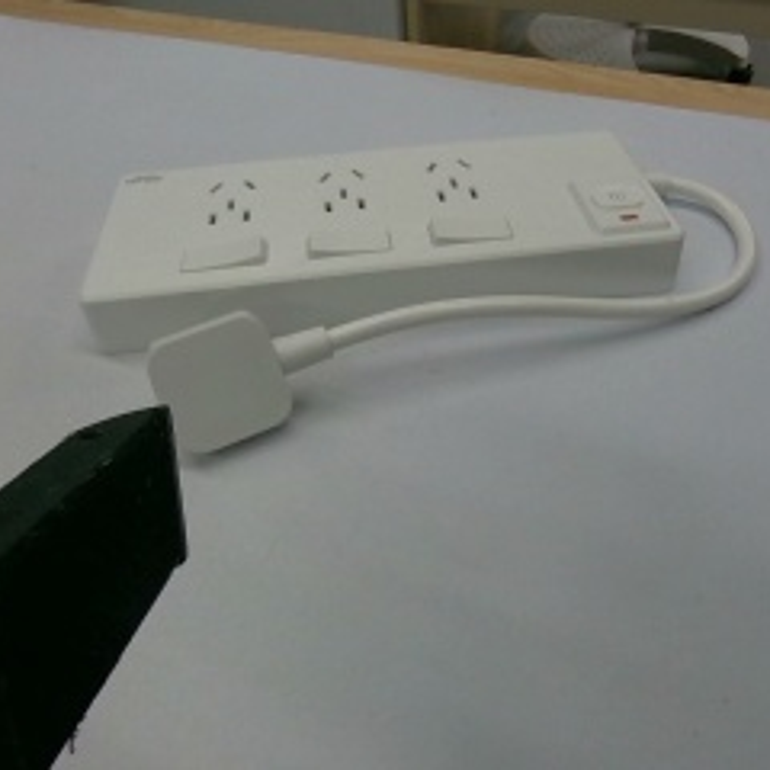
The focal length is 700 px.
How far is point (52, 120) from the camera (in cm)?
38.3
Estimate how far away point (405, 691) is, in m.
0.162
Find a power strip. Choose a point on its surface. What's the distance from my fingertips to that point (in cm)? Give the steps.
Where the fingertips would meet: at (490, 425), depth ≈ 11.2 cm
Power strip: at (309, 242), depth ≈ 24.7 cm
Ahead = object depth - fingertip depth = 24.7 - 11.2 = 13.5 cm
Right of the fingertips ≈ -5.3 cm
Down from the fingertips ≈ -5.7 cm
Distance = sqrt(ahead^2 + right^2 + down^2) = sqrt(13.5^2 + (-5.3)^2 + (-5.7)^2) = 15.6 cm
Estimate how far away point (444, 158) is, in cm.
29.1
